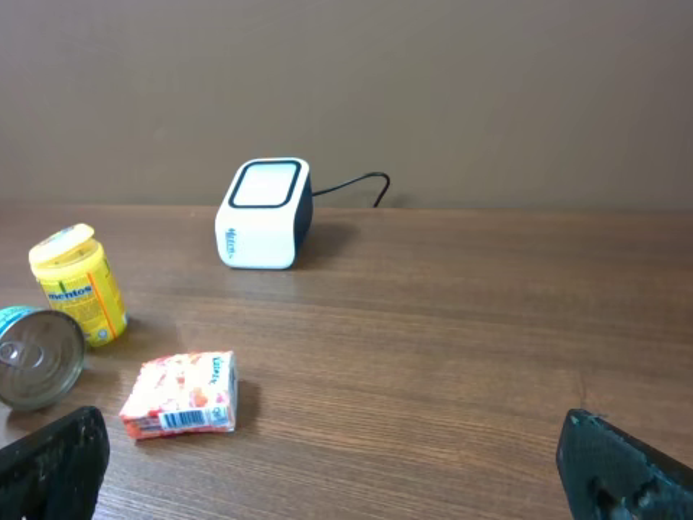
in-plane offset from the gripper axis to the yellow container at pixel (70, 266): 217 millimetres left; 93 millimetres down
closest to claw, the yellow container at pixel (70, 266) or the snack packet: The snack packet
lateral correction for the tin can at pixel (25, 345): Left
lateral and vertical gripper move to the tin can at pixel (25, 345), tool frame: 225 millimetres left; 126 millimetres down
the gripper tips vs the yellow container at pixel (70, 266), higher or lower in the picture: Lower
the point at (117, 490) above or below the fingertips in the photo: Below
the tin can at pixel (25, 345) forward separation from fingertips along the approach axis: 207 millimetres
